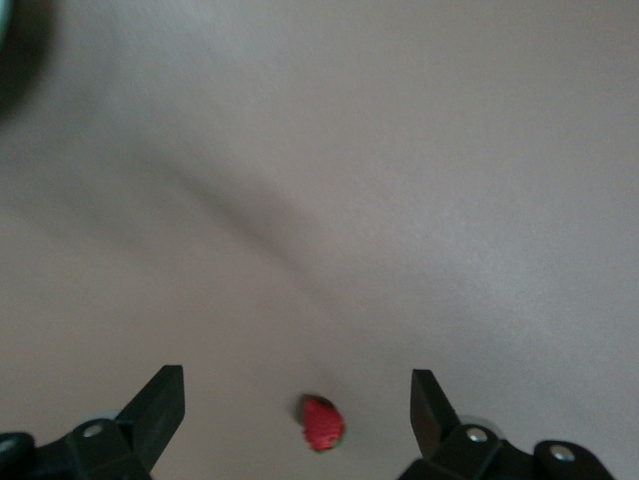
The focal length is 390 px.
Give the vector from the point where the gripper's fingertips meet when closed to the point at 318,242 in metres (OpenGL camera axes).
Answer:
(0.007, 0.063, -0.099)

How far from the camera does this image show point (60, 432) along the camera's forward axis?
287mm

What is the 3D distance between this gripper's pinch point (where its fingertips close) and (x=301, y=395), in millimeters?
134

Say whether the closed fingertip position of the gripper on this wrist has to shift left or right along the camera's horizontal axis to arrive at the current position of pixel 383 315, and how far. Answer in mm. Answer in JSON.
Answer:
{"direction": "right", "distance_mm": 54}

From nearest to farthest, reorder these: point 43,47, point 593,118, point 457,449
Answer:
1. point 457,449
2. point 43,47
3. point 593,118

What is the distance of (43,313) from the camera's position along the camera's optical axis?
0.267m

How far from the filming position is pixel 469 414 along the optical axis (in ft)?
0.982

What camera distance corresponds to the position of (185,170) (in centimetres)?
25.0

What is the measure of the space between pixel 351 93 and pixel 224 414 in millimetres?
245

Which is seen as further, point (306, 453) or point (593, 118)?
point (306, 453)

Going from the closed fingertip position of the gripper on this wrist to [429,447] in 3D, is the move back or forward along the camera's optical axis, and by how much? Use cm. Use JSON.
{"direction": "back", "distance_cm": 4.3}

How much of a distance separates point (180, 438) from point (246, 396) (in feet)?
0.204

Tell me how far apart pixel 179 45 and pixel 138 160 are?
0.075 m

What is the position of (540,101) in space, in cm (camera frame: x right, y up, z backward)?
(14.1, 9.2, -24.7)

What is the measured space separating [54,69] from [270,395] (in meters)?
0.257

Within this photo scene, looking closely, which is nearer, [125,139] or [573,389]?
[125,139]

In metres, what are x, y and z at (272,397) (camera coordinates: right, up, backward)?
(-0.038, -0.114, -0.288)

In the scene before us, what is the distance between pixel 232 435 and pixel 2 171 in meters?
0.240

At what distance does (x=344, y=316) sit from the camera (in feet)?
0.906

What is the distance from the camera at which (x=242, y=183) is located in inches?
9.95

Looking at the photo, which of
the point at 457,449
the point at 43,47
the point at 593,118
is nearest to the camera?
the point at 457,449

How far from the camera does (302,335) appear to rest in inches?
10.95

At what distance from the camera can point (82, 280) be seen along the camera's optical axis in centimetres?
26.3

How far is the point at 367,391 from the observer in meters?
0.290

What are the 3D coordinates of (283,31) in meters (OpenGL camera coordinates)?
(-0.024, 0.129, -0.234)

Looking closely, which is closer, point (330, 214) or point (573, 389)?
point (330, 214)

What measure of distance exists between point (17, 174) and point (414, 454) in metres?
0.347
